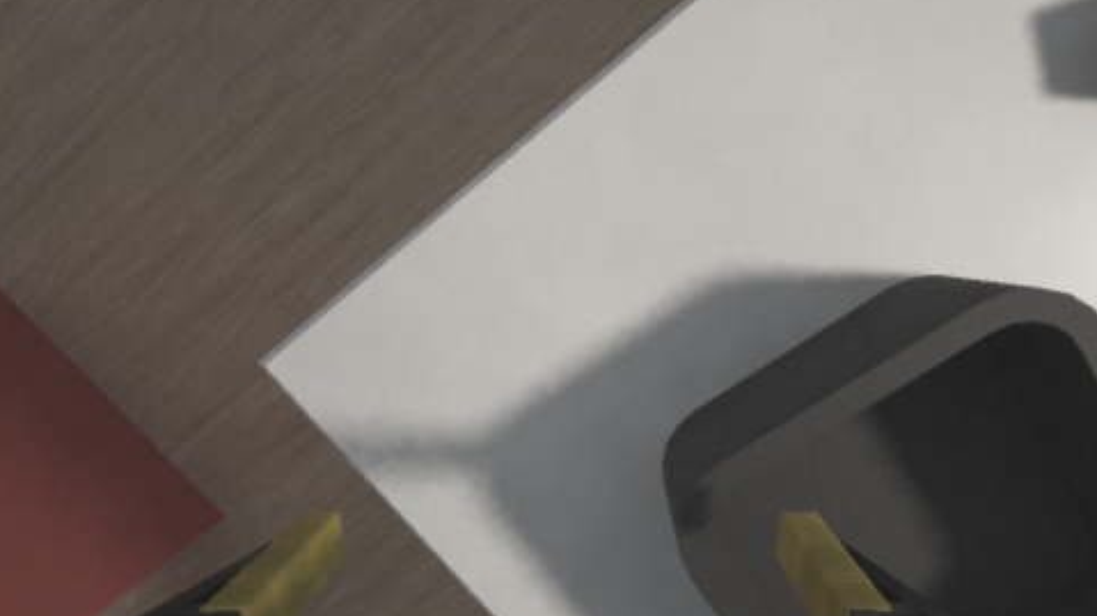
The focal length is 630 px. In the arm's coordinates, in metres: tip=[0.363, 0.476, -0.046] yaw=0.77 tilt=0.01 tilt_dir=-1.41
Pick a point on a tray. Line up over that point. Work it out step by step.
Tray: at (956, 507)
Where the gripper would land: (574, 444)
Offset right in the picture ≈ 0.096 m
Offset up in the picture ≈ -0.015 m
Picture right, in the arm's axes = (cos(yaw), sin(yaw)) = (cos(0.77), sin(0.77)) = (0.718, 0.696)
Picture up, in the arm's axes = (-sin(yaw), cos(yaw)) = (-0.696, 0.718)
Move = offset right · picture right + offset up · picture up = 0.096 · (0.718, 0.696) + (-0.015) · (-0.696, 0.718) = (0.079, 0.056) m
Target = tip + move = (0.363, 0.476) + (0.079, 0.056) = (0.442, 0.532) m
Distance to move = √(0.079² + 0.056²) = 0.097 m
Lined up before the move (within 0.02 m)? 0.097 ≥ 0.02, so no
